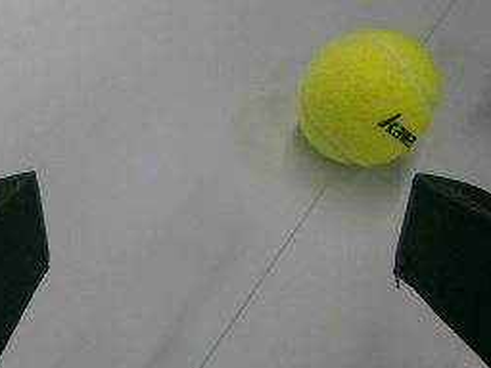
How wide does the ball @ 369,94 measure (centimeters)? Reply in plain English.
The true width of the ball @ 369,94 is 6 cm.
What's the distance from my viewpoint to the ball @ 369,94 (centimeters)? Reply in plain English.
The ball @ 369,94 is at a depth of 18 cm.
